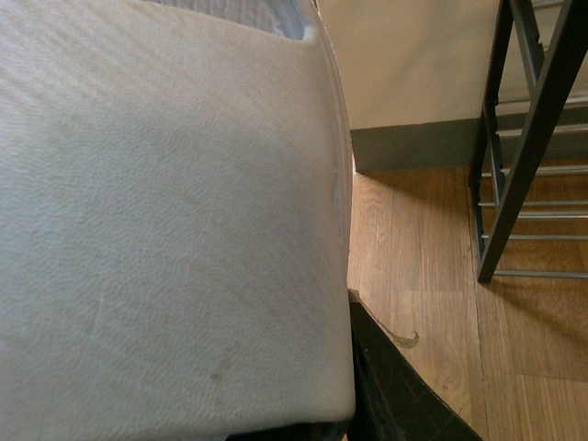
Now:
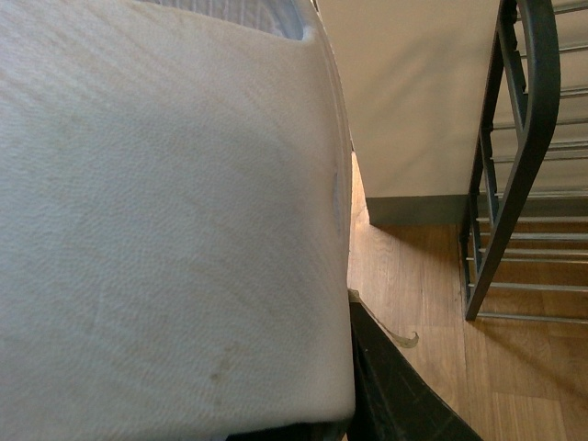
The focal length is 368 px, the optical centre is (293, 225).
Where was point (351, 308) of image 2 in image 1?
on the gripper
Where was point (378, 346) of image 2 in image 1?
on the gripper
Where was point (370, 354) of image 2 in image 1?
on the gripper
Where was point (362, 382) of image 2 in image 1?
on the gripper
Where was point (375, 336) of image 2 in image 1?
on the gripper
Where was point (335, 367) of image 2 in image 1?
on the gripper
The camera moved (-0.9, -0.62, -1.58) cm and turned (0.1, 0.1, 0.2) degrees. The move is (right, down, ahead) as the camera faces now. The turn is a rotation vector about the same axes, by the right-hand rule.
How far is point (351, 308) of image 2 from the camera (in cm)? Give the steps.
Match in image 1: it moves with the camera, so can't triangulate
Depth ≈ 8.0 cm
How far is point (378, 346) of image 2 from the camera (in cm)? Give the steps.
Match in image 1: it moves with the camera, so can't triangulate
Depth ≈ 7.2 cm
